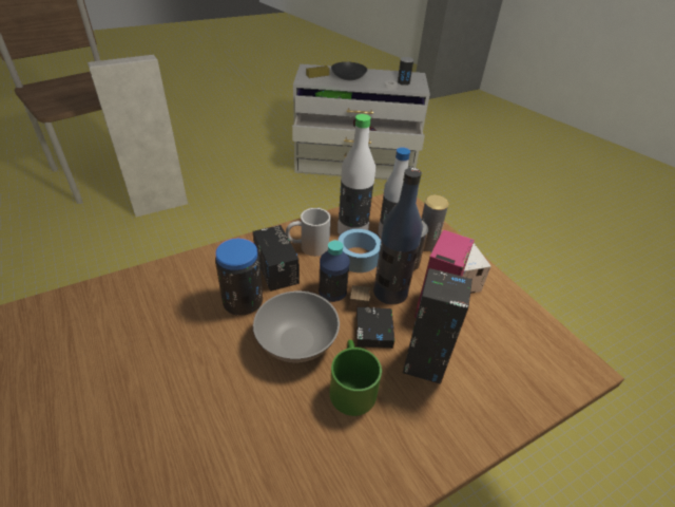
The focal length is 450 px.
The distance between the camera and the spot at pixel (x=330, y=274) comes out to 0.90m.
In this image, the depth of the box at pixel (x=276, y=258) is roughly 0.93m.
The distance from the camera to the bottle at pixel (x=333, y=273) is 0.90m.
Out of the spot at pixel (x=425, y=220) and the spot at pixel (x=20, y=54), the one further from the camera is the spot at pixel (x=20, y=54).
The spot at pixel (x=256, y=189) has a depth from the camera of 2.42m.
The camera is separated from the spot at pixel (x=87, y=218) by 2.17m.
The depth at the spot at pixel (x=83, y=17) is 2.17m.
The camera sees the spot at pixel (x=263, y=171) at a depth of 2.56m.
